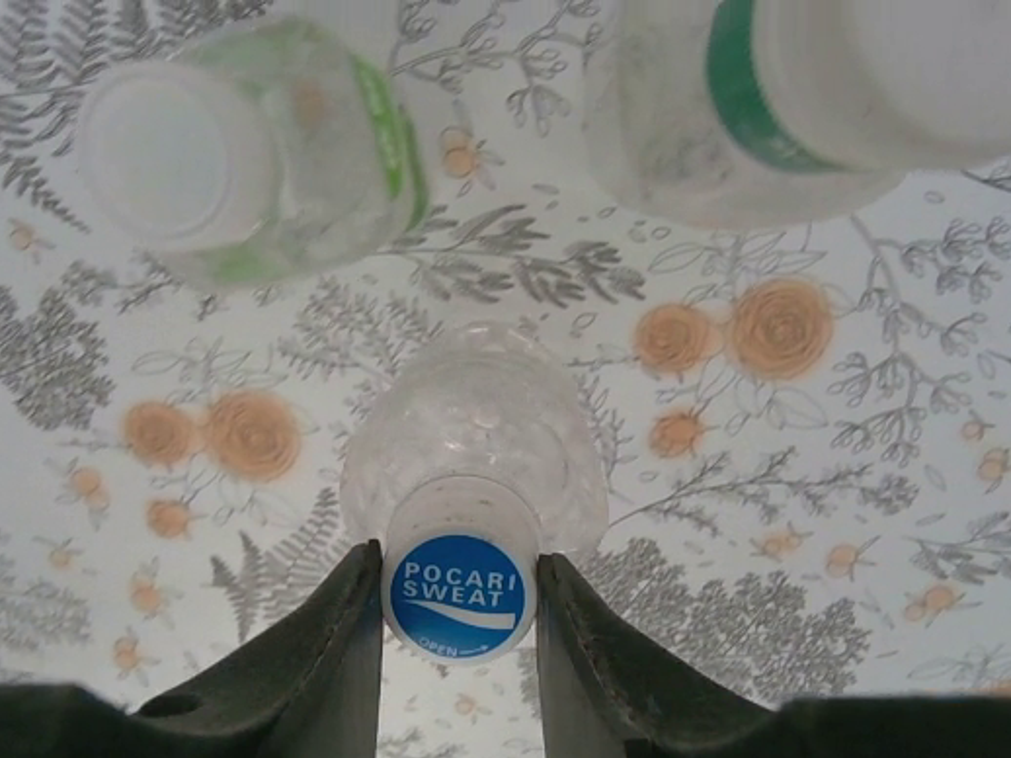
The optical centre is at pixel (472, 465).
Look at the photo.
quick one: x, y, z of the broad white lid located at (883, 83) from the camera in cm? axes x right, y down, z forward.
(4.7, -4.4, 8.7)
